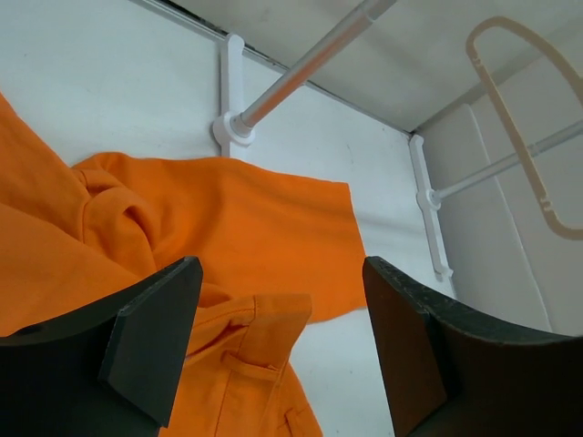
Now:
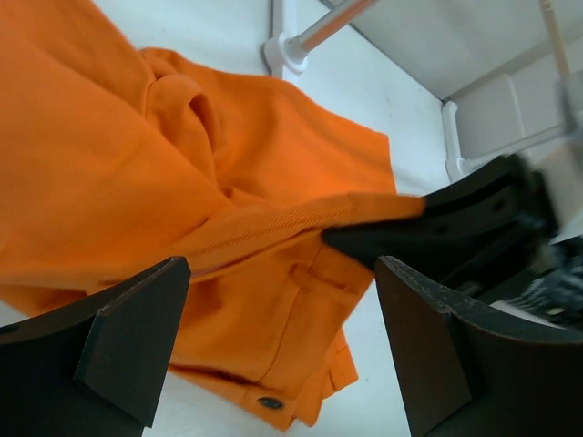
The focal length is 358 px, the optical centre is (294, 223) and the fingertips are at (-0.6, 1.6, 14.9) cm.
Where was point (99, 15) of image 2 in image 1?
[40, 145]
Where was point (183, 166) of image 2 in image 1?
[118, 274]
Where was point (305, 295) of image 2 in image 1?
[235, 377]
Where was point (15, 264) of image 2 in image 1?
out of view
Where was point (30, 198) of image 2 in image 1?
out of view
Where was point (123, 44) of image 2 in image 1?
[60, 168]
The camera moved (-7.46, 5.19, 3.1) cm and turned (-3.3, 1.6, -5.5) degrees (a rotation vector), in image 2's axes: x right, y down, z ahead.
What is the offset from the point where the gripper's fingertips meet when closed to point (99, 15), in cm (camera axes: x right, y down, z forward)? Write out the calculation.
Match in image 1: (40, 145)
Lens distortion: small
Corrected for the turn = (40, 145) rotated by (3.3, -1.6, 5.5) degrees = (30, 96)
Disparity in y = 96 - 15 = 81 px
Pixels from centre = 96 - 223 = -127 px
Depth = (focal length * move down - pixels from centre * move ahead) / disparity = (358 * 5.19 - (-127) * 3.1) / 81 = (1858.02 - (-393.7)) / 81 = 2251.72 / 81 = 27.8 cm
Right of the camera: about -15.3 cm
Down from the camera: about -16.4 cm
Offset = (right, down, depth) - fingertips = (-15.3, -16.4, 27.8) - (-0.6, 1.6, 14.9) = (-14.7, -18.0, 12.9) cm
Would closing now pinch that exact spot? no
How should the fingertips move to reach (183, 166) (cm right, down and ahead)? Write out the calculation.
Match in image 1: (118, 274)
Lens distortion: small
Corrected for the turn = (118, 274) rotated by (3.3, -1.6, 5.5) degrees = (103, 236)
Disparity in x = 103 - 183 = -80 px
Pixels from centre = 103 - 294 = -191 px
Depth = (focal length * move right - pixels from centre * move ahead) / disparity = (358 * (-7.46) - (-191) * 3.1) / (-80) = (-2670.68 - (-592.1)) / (-80) = -2078.58 / (-80) = 26.0 cm
Right of the camera = (x - centre x) * depth / focal length = (183 - 294) * 26.0 / 358 = -8.1 cm
Down from the camera = (y - centre y) * depth / focal length = (166 - 223) * 26.0 / 358 = -4.1 cm
Offset = (right, down, depth) - fingertips = (-8.1, -4.1, 26.0) - (-0.6, 1.6, 14.9) = (-7.5, -5.7, 11.1) cm
Would closing now pinch that exact spot? no
